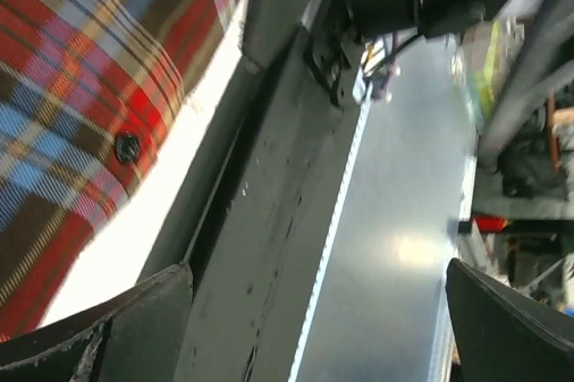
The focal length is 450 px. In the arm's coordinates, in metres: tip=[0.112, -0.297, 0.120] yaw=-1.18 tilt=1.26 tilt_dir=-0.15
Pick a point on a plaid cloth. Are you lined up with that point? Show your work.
Plaid cloth: at (86, 45)
Where the gripper would land if lowered straight down: (111, 267)
Offset right in the picture ≈ -0.043 m
Offset up in the picture ≈ 0.079 m
Picture right, in the arm's axes = (cos(yaw), sin(yaw)) = (cos(-1.18), sin(-1.18)) = (0.381, -0.925)
Picture up, in the arm's axes = (-sin(yaw), cos(yaw)) = (0.925, 0.381)
Move = offset right × picture right + offset up × picture up = -0.043 × (0.381, -0.925) + 0.079 × (0.925, 0.381) = (0.057, 0.070) m
New position = tip + move = (0.112, -0.297) + (0.057, 0.070) = (0.169, -0.227) m
Distance to move = √(0.057² + 0.070²) = 0.090 m
Lined up (within 0.02 m)? 0.090 ≥ 0.02, so no
